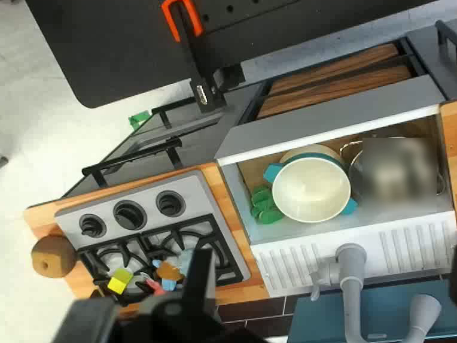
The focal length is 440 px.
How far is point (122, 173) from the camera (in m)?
0.77
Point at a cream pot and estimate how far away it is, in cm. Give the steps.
Location: (311, 188)
Edge pixels: (272, 194), (347, 175)
Size in the image = sqrt((347 - 272)^2 + (194 - 175)^2) = 77 px
Real size: about 12.5 cm
Distance from the camera = focal length * real size / size in the image = 440 * 12.5 / 77 = 71.4 cm
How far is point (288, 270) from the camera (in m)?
0.76
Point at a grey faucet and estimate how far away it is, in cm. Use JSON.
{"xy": [353, 312], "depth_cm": 62.0}
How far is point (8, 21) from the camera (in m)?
1.24
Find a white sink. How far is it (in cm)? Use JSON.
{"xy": [287, 260], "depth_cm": 74.4}
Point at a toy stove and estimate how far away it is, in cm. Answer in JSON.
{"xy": [152, 206], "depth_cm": 71.9}
